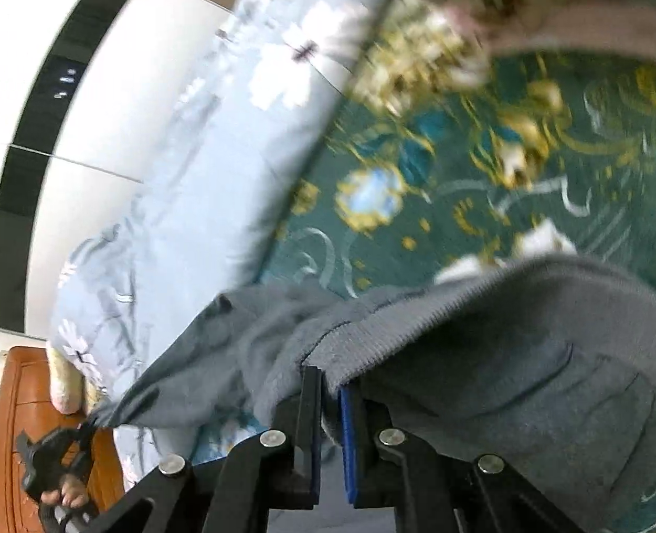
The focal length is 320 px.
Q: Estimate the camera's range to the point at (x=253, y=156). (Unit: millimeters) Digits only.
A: 408
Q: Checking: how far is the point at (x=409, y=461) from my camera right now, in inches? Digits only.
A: 2.6
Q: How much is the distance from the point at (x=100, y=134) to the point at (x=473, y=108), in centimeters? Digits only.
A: 155.6
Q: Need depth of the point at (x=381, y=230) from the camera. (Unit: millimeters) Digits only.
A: 279
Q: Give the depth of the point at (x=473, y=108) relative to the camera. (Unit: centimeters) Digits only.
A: 22.9
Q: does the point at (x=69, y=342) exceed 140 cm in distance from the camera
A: No
